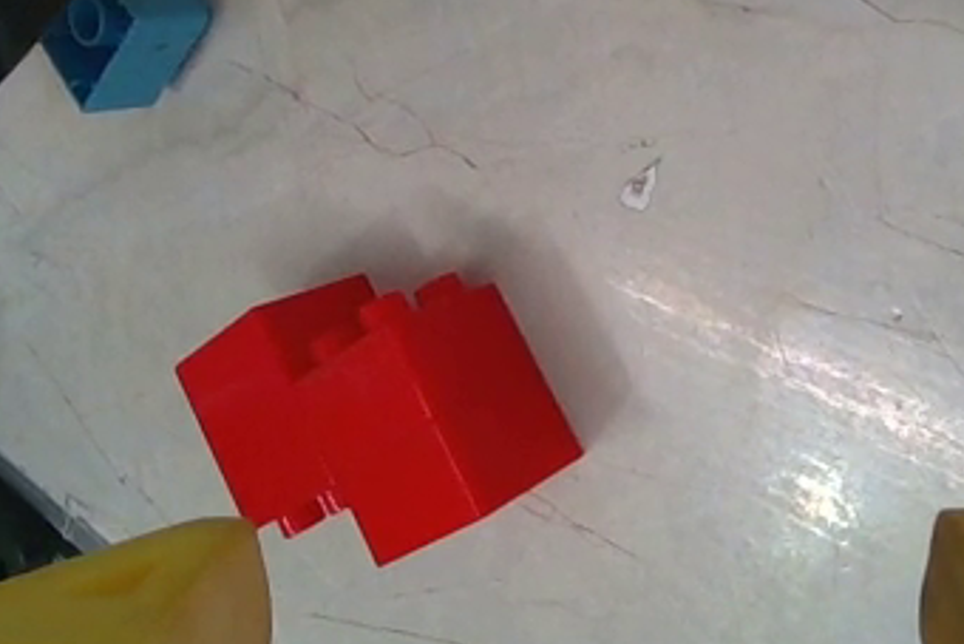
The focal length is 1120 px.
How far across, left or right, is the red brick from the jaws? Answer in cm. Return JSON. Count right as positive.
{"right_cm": -3.4}
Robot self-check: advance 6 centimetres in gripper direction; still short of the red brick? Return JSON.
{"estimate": true}
